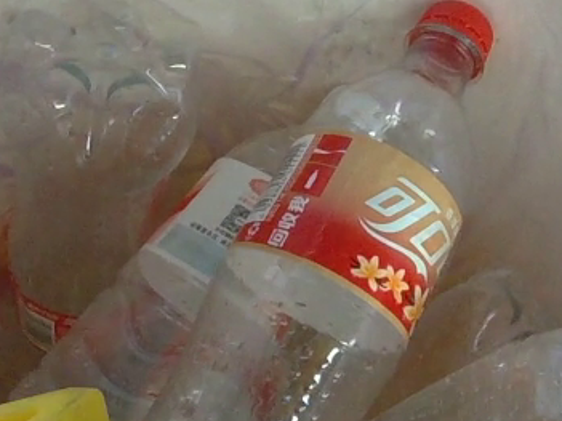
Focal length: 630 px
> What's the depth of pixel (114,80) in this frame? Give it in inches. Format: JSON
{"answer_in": 7.7}
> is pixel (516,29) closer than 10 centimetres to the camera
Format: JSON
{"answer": false}
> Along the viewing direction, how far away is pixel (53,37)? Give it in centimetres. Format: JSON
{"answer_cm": 19.4}
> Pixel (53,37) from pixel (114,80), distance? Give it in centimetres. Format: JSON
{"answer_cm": 2.1}
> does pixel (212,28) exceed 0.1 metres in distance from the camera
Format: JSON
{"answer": true}
